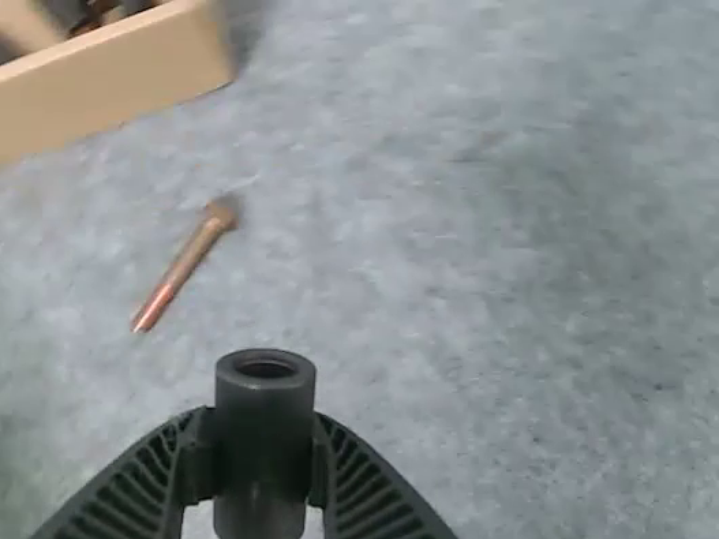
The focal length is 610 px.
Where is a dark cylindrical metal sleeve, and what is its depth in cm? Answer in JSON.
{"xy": [265, 388], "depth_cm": 11.4}
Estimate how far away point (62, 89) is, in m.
0.278
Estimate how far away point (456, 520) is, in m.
0.277
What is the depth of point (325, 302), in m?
0.297
